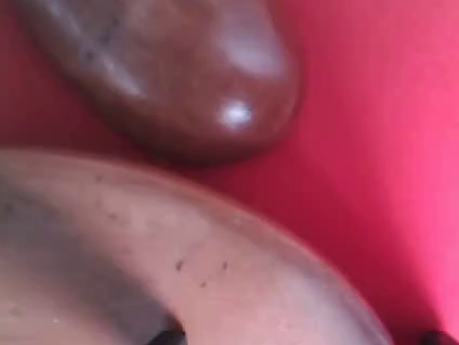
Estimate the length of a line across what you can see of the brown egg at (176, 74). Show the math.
Physical size: about 3.8 cm
Edge pixels: (66, 74), (298, 74)
Size in the image = 298 - 66 = 232 px
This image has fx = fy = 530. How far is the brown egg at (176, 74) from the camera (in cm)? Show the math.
Distance from the camera = focal length * physical size / size in the image = 530 * 3.8 / 232 = 8.7 cm
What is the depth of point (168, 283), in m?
0.11
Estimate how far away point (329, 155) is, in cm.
9.8
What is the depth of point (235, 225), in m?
0.10
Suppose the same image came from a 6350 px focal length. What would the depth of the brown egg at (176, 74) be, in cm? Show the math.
Distance from the camera = focal length * physical size / size in the image = 6350 * 3.8 / 232 = 104.0 cm
